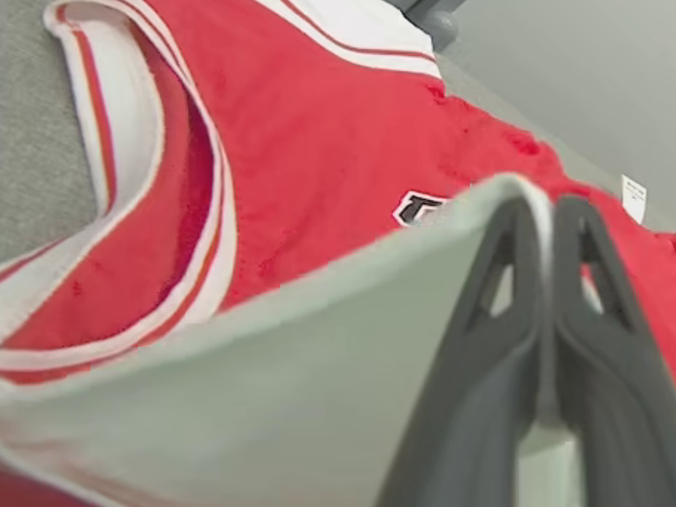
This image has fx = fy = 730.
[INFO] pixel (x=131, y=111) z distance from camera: 0.271 metres.
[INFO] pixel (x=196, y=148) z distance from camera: 0.272 metres.
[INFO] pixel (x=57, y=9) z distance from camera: 0.277 metres.
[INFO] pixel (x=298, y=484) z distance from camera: 0.163 metres.
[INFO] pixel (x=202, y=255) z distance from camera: 0.252 metres.
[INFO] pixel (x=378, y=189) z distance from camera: 0.326 metres.
